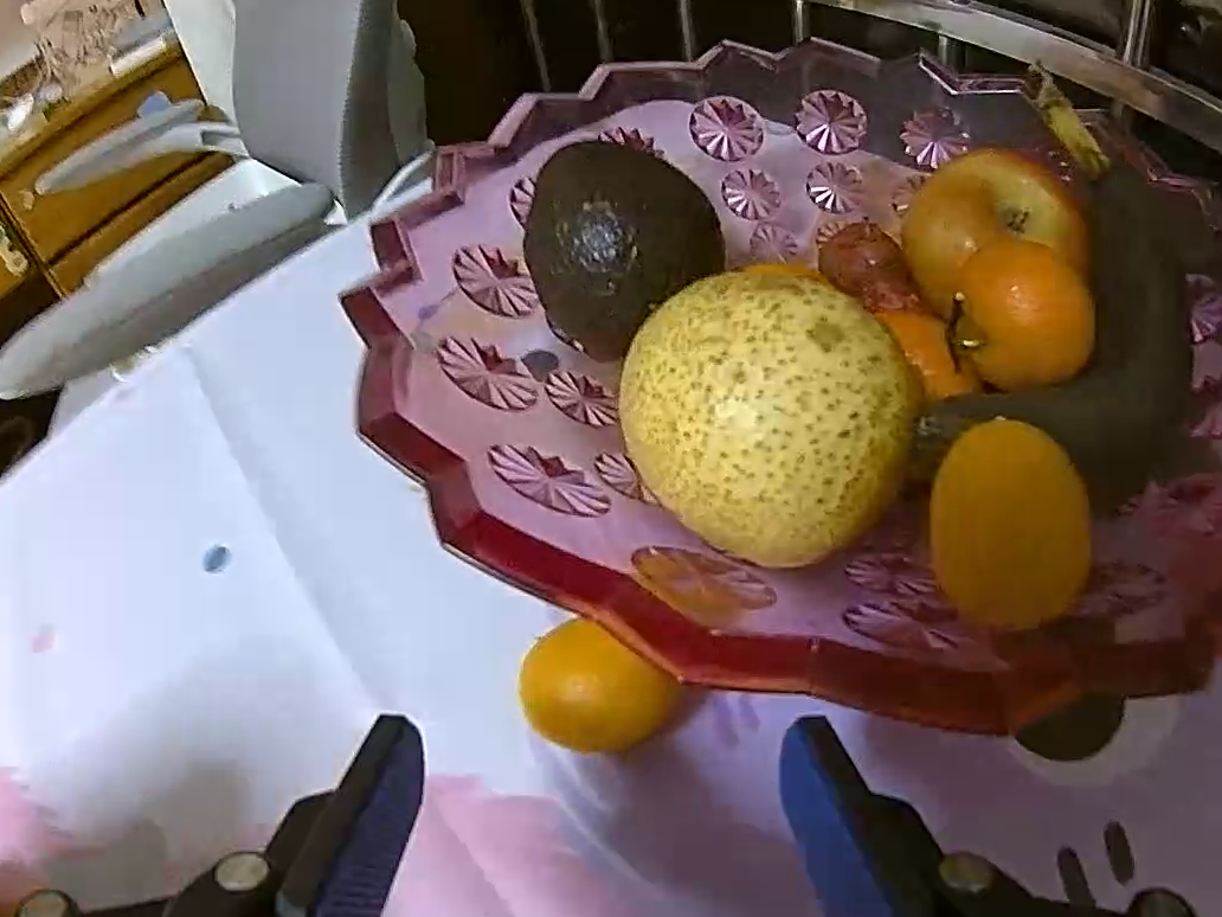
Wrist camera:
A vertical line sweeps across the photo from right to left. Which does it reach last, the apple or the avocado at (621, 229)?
The avocado
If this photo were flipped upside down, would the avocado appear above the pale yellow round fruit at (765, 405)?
No
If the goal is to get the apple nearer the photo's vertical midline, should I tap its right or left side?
Right
